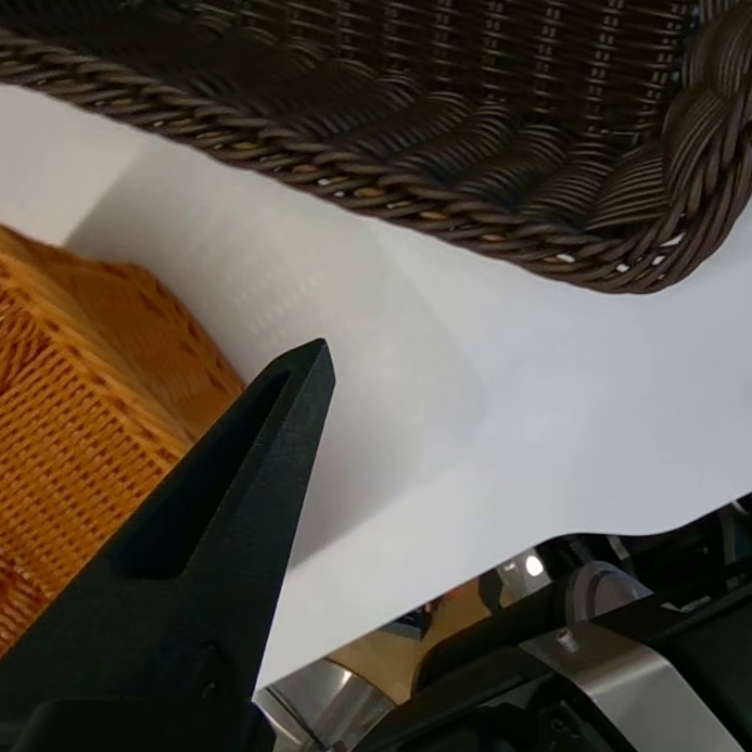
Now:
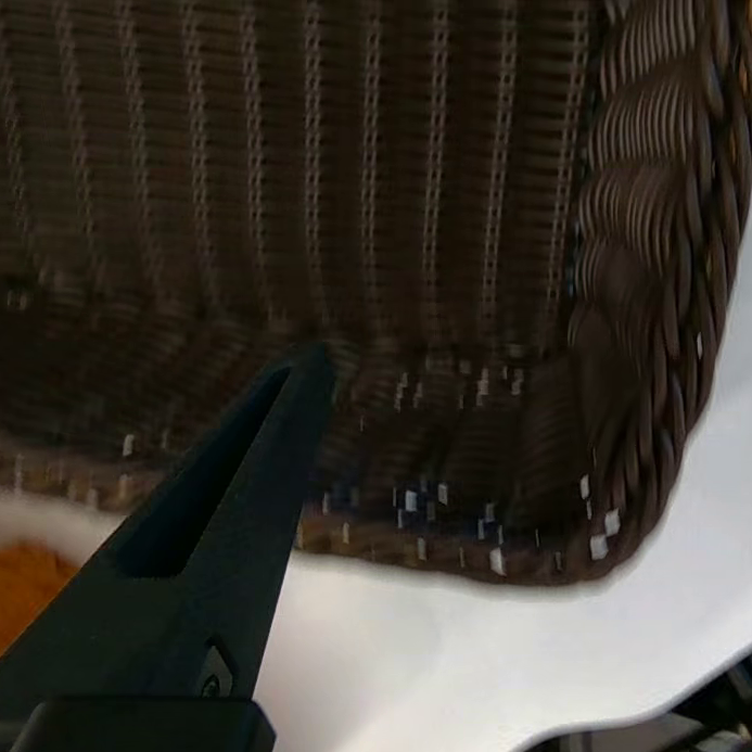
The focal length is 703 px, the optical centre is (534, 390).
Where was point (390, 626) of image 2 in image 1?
[440, 405]
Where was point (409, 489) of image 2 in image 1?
[499, 200]
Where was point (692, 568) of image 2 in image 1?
[733, 396]
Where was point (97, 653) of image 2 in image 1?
on the gripper
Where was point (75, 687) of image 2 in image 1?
on the gripper
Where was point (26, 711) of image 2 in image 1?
on the gripper
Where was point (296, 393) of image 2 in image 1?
on the gripper
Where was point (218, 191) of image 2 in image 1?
out of view
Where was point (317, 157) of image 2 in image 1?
out of view
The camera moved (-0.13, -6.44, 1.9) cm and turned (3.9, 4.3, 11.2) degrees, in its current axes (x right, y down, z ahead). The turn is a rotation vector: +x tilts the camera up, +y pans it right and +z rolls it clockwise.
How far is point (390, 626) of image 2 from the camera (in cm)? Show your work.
In image 1: (440, 405)
Lens distortion: small
Without the rotation = (440, 405) rotated by (-3.9, -4.3, -11.2) degrees = (395, 477)
Parallax in y = 477 - 626 = -149 px
Pixels from centre = 477 - 390 = 87 px
Depth = (focal length · move down - pixels from centre · move ahead) / parallax = (703 · (-6.44) - 87 · 1.9) / (-149) = (-4527.32 - 165.3) / (-149) = -4692.62 / (-149) = 31.5 cm
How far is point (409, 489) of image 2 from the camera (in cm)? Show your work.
In image 1: (499, 200)
Lens distortion: small
Without the rotation = (499, 200) rotated by (-3.9, -4.3, -11.2) degrees = (416, 264)
Parallax in y = 264 - 489 = -225 px
Pixels from centre = 264 - 390 = -126 px
Depth = (focal length · move down - pixels from centre · move ahead) / parallax = (703 · (-6.44) - (-126) · 1.9) / (-225) = (-4527.32 - (-239.4)) / (-225) = -4287.92 / (-225) = 19.1 cm
